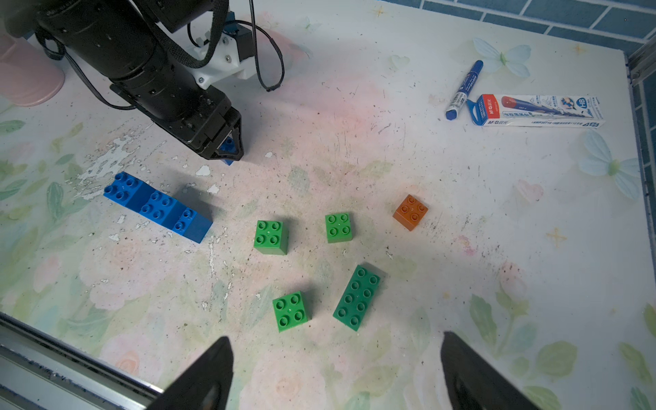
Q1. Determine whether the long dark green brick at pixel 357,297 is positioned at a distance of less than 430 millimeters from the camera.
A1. Yes.

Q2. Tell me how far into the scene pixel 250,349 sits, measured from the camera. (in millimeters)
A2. ~269 millimeters.

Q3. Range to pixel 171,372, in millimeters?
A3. ~262 millimeters.

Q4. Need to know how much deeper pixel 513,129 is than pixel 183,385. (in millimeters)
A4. ~295 millimeters.

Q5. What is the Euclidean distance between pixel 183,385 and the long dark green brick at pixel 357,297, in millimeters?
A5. ~217 millimeters.

